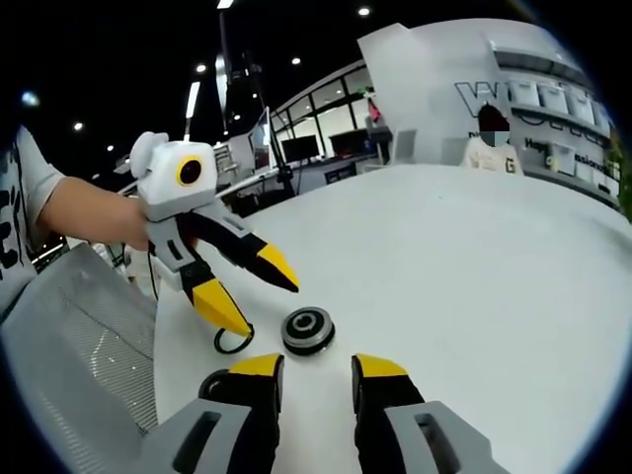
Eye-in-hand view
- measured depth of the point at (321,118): 336.7 centimetres.
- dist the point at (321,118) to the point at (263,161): 338.4 centimetres.
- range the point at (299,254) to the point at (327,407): 22.2 centimetres.
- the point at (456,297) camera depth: 15.6 centimetres.
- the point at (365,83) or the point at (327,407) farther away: The point at (365,83).
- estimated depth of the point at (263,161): 75.7 centimetres.
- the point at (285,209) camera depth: 57.2 centimetres.
